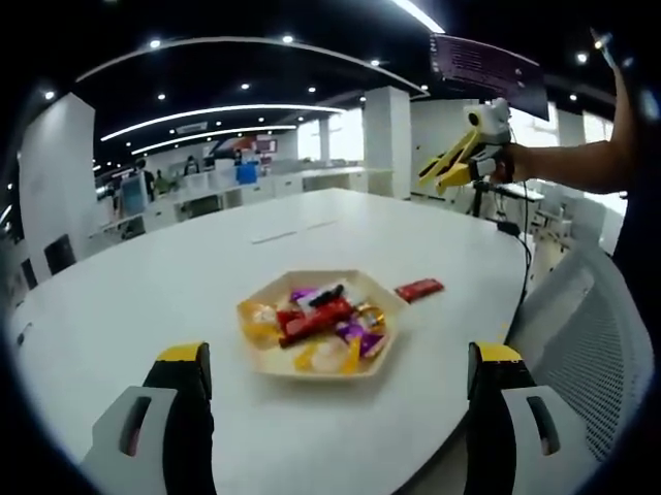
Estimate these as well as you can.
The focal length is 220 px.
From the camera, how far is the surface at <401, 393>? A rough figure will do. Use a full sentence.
In camera coordinates, the surface at <401, 393> has a depth of 0.18 m.
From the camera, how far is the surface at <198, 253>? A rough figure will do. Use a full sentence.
In camera coordinates, the surface at <198, 253> has a depth of 0.52 m.
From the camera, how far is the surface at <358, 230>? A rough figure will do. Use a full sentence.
In camera coordinates, the surface at <358, 230> has a depth of 0.63 m.
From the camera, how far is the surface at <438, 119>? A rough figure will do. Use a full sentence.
In camera coordinates, the surface at <438, 119> has a depth of 3.99 m.
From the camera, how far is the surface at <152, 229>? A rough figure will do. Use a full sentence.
In camera coordinates, the surface at <152, 229> has a depth of 1.62 m.
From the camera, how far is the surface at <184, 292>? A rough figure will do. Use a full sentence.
In camera coordinates, the surface at <184, 292> has a depth of 0.35 m.
